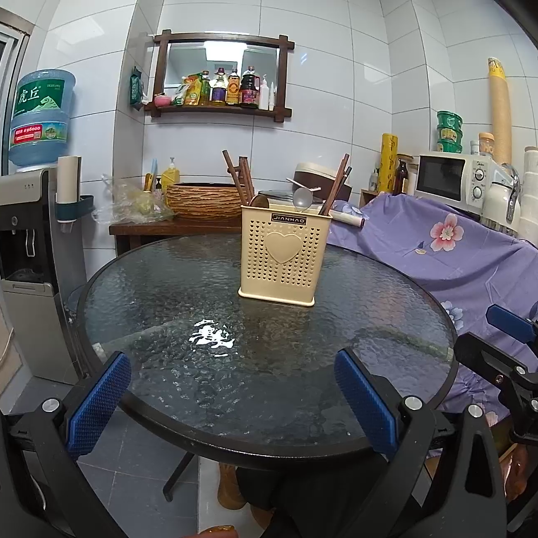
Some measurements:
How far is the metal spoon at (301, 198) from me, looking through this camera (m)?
Around 0.415 metres.
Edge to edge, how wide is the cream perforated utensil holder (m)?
Around 0.131 metres.
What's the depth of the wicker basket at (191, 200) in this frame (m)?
Around 0.943 metres.
